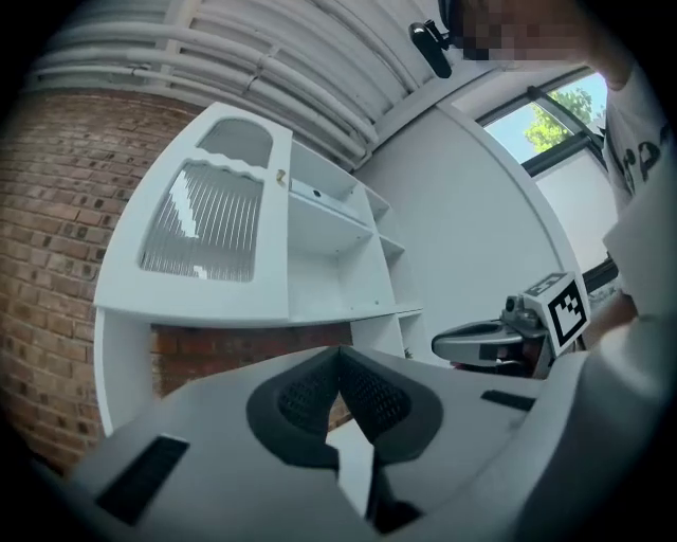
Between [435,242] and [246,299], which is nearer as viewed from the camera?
[246,299]

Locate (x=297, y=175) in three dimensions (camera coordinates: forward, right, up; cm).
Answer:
(66.8, -19.0, 42.5)

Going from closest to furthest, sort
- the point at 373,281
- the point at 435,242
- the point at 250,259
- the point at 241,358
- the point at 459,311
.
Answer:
1. the point at 250,259
2. the point at 241,358
3. the point at 373,281
4. the point at 459,311
5. the point at 435,242

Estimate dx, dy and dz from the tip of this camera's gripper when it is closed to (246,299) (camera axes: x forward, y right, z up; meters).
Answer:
(0.115, -0.150, 0.004)

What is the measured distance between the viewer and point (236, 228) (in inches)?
10.37

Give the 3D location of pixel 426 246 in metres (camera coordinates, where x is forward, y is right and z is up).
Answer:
(0.939, 0.560, 0.133)

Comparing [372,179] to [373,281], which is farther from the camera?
[372,179]

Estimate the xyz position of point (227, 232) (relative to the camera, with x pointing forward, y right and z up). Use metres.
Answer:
(0.251, -0.200, 0.062)

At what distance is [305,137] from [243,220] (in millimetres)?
1204

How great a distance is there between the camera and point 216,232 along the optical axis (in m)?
0.237

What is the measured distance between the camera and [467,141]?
0.747 metres

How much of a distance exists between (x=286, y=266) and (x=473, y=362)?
318 millimetres

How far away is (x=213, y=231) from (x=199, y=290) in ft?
0.365

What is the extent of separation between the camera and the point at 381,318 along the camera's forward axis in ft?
1.944

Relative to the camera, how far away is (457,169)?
812mm

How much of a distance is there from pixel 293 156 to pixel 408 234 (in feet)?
2.807

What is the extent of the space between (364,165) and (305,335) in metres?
1.616

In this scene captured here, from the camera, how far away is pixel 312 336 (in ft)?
2.163

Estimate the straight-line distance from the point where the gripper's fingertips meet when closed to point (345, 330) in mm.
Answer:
732

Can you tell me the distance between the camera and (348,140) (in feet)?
3.493

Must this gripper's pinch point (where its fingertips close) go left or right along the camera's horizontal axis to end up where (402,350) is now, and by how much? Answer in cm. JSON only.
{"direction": "right", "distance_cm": 21.8}

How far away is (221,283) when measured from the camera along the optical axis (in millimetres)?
209

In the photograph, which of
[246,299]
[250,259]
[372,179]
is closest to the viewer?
[246,299]

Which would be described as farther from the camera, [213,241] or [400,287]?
[400,287]

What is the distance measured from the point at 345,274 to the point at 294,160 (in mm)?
562

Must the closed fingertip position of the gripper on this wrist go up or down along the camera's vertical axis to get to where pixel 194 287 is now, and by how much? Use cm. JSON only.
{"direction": "up", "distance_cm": 2.5}

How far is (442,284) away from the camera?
2.751 feet
